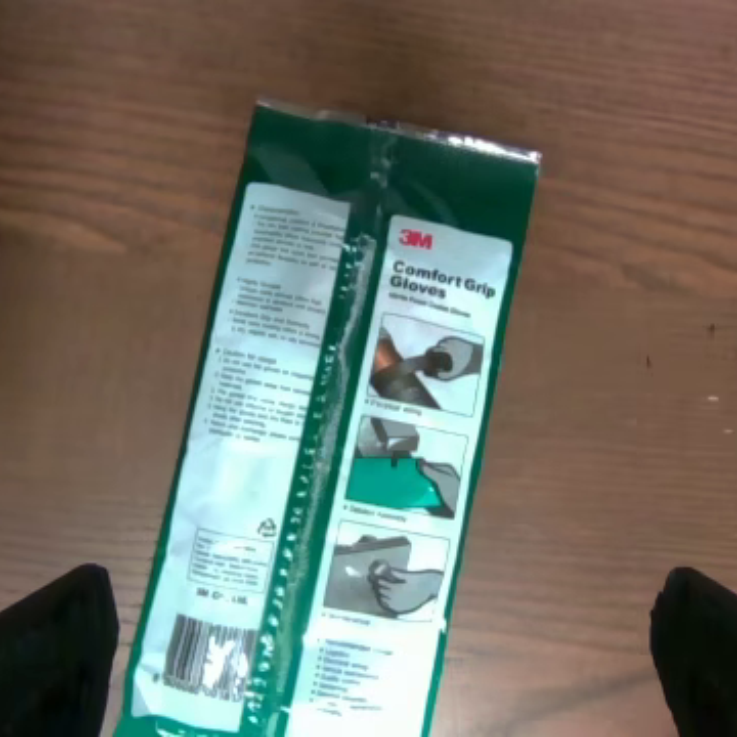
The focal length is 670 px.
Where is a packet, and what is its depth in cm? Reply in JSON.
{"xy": [289, 641], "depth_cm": 30.0}
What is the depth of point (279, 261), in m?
0.32
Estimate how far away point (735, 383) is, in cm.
33.7
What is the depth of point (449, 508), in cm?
31.5
